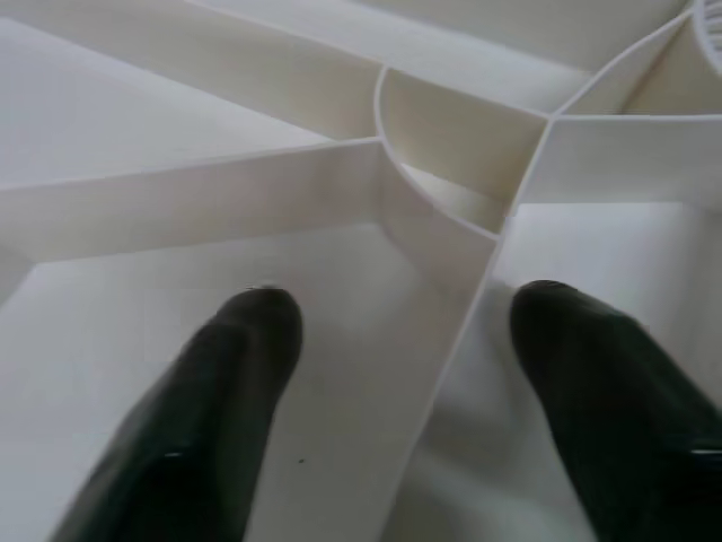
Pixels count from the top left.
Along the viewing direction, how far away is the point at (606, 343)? 6.8 cm, roughly.
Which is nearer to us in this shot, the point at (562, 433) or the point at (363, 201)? The point at (562, 433) is nearer.
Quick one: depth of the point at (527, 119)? Looks like 9.3 cm.
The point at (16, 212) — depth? The depth is 11.3 cm.
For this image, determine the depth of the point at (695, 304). Estimated at 10.5 cm.
